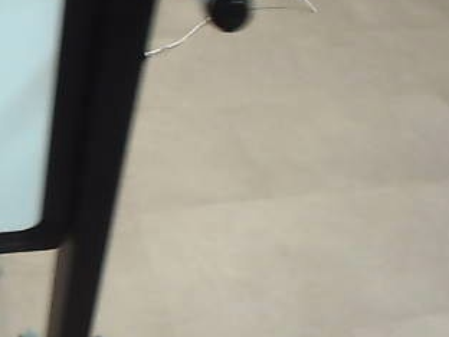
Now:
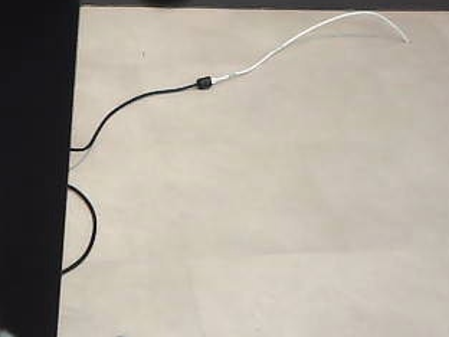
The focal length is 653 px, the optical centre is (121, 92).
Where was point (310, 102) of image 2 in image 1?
[233, 70]
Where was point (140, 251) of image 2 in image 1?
hidden
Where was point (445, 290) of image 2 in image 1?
[353, 225]
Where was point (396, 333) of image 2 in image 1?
[314, 263]
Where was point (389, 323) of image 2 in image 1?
[308, 255]
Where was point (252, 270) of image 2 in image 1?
[191, 219]
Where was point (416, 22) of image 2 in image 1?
out of view
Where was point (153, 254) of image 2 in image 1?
hidden
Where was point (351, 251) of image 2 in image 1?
[275, 198]
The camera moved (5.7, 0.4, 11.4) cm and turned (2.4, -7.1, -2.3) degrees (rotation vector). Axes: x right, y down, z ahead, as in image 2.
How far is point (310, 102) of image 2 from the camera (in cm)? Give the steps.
In image 1: (233, 70)
Lens distortion: small
Corrected for the turn = (233, 70) rotated by (-2.4, 7.1, 2.3) degrees = (319, 103)
Shift in x = 319 - 310 = 9 px, too small to triangulate
Depth ~ 157.1 cm
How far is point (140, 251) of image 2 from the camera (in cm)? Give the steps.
In image 1: hidden, so can't triangulate
Depth ~ 115.1 cm
